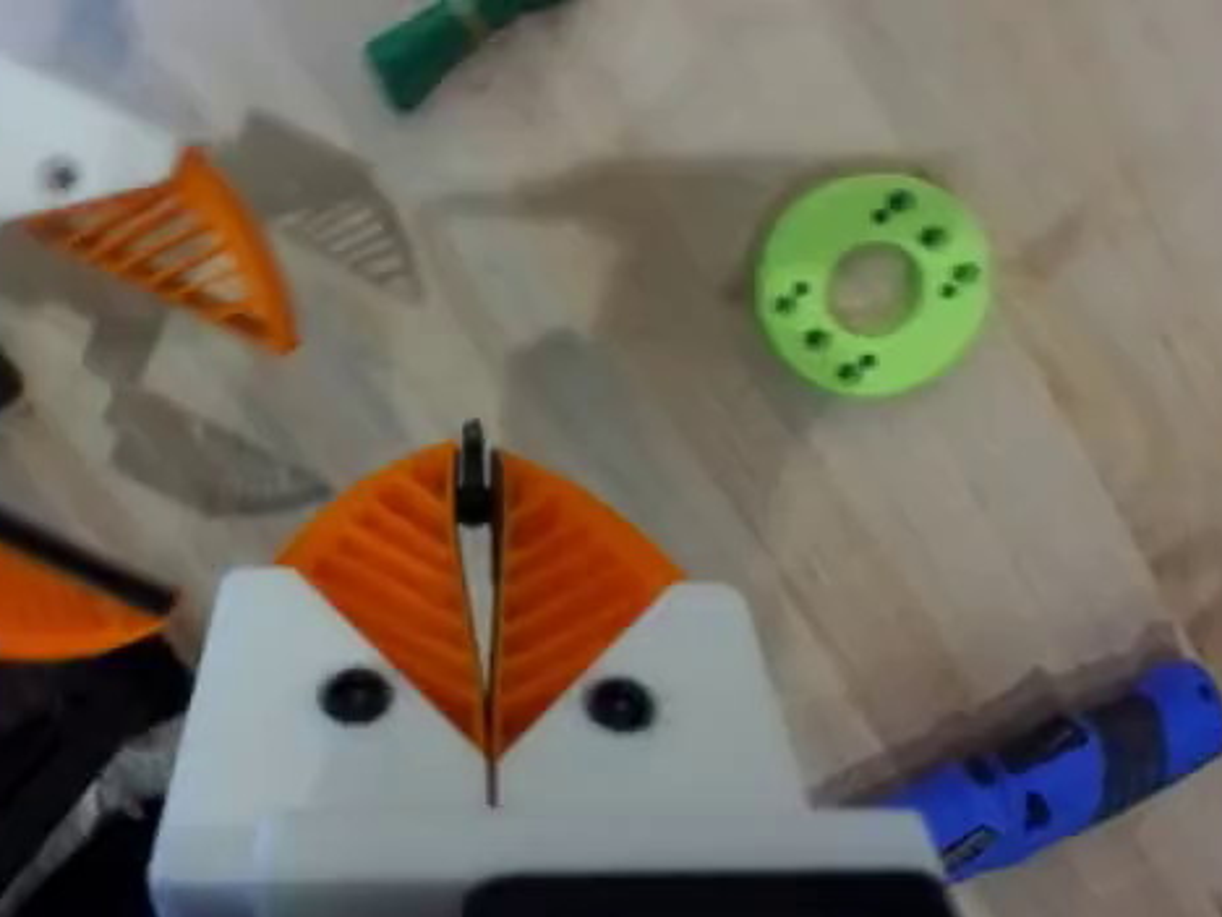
[request] Tell me how wide the lime-green disc is.
[reply] Approx. 88 millimeters
